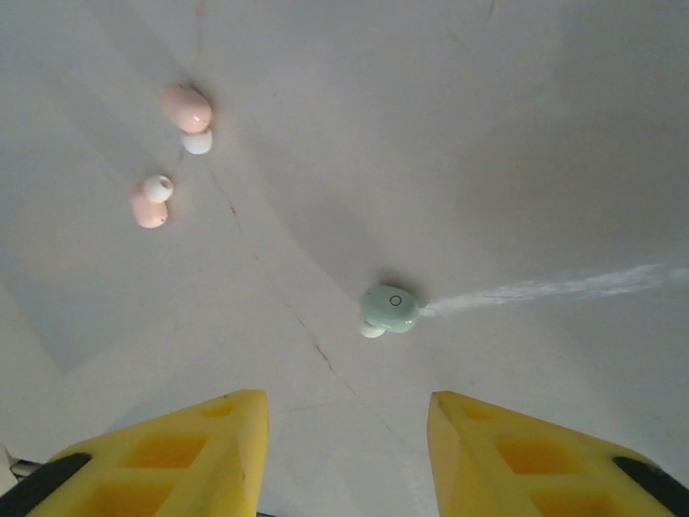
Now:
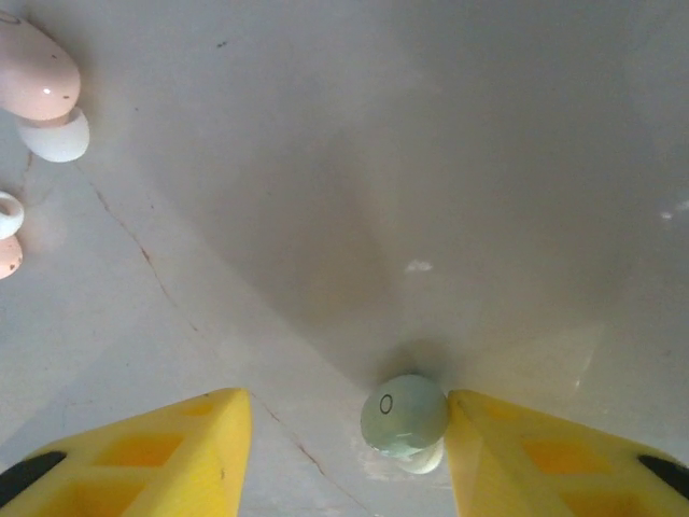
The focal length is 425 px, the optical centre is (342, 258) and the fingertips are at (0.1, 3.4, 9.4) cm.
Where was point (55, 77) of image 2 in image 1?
[200, 112]
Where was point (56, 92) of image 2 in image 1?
[200, 118]
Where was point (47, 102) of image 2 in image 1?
[195, 124]
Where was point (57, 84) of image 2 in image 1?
[201, 115]
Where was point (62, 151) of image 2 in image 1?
[197, 148]
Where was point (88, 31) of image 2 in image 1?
[217, 91]
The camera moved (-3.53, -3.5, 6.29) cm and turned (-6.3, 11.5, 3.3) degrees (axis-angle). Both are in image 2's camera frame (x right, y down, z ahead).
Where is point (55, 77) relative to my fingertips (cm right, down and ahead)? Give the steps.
Same point in image 1: (200, 112)
Lens distortion: small
With the camera's turn undone = (200, 112) rotated by (6.3, -11.5, -3.3) degrees = (76, 52)
Disparity in y = 52 − 77 = -25 px
Pixels from centre = 52 − 258 = -206 px
Depth = (focal length × move down − pixels from centre × move ahead) / disparity = (425 × (-3.5) − (-206) × 6.29) / (-25) = (-1487.5 − (-1295.74)) / (-25) = -191.76 / (-25) = 7.7 cm
Right of the camera = (x − centre x) × depth / focal length = (55 − 342) × 7.7 / 425 = -5.2 cm
Down from the camera = (y − centre y) × depth / focal length = (77 − 258) × 7.7 / 425 = -3.3 cm
From the fingertips = (right, down, depth) − fingertips = (-5.2, -3.3, 7.7) − (0.1, 3.4, 9.4) = (-5.3, -6.7, -1.7) cm
Would the fingertips close on that exact spot? no
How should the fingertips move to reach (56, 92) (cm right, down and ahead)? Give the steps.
Same point in image 1: (200, 118)
Lens distortion: small
With the camera's turn undone = (200, 118) rotated by (6.3, -11.5, -3.3) degrees = (76, 59)
Disparity in y = 59 − 92 = -33 px
Pixels from centre = 59 − 258 = -199 px
Depth = (focal length × move down − pixels from centre × move ahead) / disparity = (425 × (-3.5) − (-199) × 6.29) / (-33) = (-1487.5 − (-1251.71)) / (-33) = -235.79 / (-33) = 7.1 cm
Right of the camera = (x − centre x) × depth / focal length = (56 − 342) × 7.1 / 425 = -4.8 cm
Down from the camera = (y − centre y) × depth / focal length = (92 − 258) × 7.1 / 425 = -2.8 cm
From the fingertips = (right, down, depth) − fingertips = (-4.8, -2.8, 7.1) − (0.1, 3.4, 9.4) = (-4.9, -6.2, -2.3) cm
Would the fingertips close on that exact spot? no
